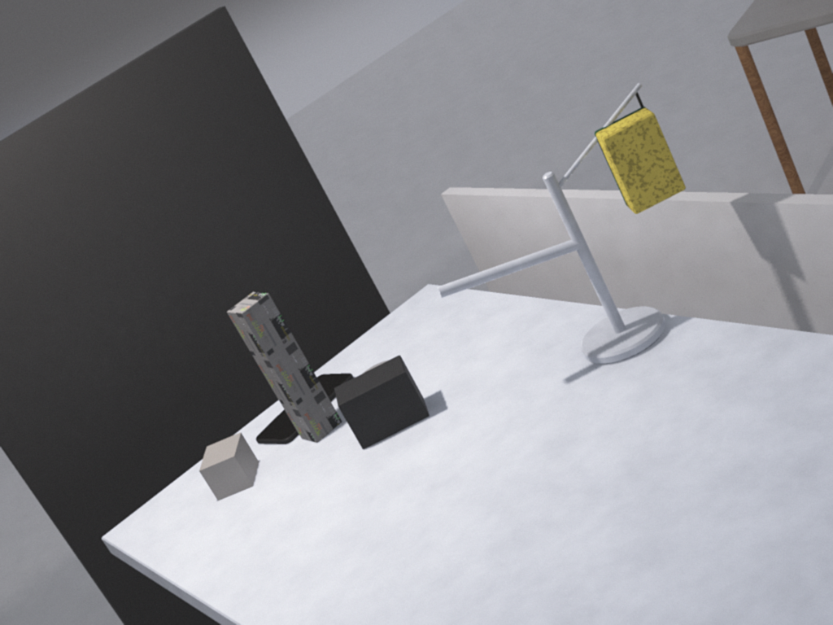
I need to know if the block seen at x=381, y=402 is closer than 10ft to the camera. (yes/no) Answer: yes
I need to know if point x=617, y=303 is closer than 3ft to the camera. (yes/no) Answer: no
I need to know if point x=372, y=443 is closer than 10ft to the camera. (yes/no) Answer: yes
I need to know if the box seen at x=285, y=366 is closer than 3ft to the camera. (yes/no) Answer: no
